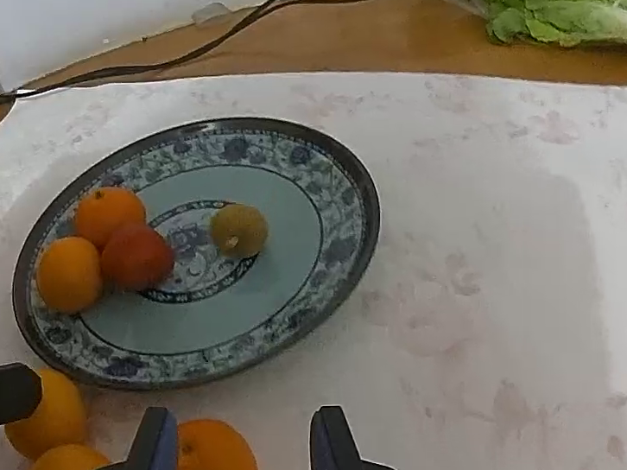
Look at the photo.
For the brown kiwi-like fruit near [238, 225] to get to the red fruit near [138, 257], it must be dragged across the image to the left.
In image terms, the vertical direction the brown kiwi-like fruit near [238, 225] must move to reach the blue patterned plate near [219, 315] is down.
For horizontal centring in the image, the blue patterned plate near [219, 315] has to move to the right.
